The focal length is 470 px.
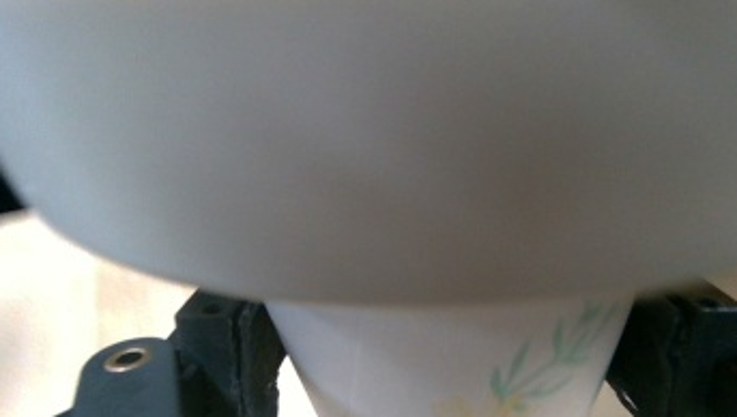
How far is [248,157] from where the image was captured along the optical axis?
47 millimetres

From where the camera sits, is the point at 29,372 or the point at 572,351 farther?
the point at 29,372

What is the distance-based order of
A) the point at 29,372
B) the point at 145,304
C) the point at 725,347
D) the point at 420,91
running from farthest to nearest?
1. the point at 145,304
2. the point at 29,372
3. the point at 725,347
4. the point at 420,91

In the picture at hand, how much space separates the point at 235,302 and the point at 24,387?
0.243 m

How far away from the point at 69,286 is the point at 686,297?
1.153 ft

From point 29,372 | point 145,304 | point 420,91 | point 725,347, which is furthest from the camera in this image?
point 145,304

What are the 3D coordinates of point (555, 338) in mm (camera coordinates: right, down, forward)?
(25, 17, 60)

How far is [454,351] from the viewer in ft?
0.195

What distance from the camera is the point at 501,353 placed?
0.196ft

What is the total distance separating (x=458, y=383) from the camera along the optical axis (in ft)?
0.206

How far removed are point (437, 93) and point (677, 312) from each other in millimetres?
56

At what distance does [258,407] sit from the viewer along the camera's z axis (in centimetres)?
7.5

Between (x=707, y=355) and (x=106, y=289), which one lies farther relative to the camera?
(x=106, y=289)

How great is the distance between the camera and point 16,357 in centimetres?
26.3

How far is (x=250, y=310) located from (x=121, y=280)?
0.288m

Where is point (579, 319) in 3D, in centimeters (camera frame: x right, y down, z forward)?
(2.7, 1.4, 5.8)

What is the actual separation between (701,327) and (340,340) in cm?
5.3

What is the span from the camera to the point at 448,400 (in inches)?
2.55

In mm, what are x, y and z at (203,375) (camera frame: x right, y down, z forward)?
(-25, 25, 70)

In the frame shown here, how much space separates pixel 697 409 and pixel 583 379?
0.068ft

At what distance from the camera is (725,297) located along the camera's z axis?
68 millimetres

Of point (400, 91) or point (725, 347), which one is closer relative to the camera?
point (400, 91)

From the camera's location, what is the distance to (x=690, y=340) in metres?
0.066
